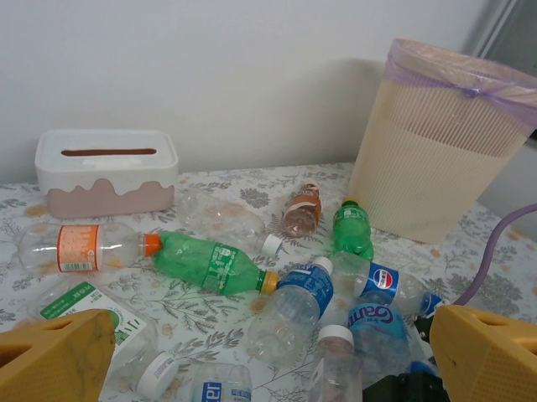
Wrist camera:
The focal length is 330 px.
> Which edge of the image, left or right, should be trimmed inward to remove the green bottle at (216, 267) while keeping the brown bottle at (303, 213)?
left
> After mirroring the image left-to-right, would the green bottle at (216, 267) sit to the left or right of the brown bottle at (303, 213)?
right
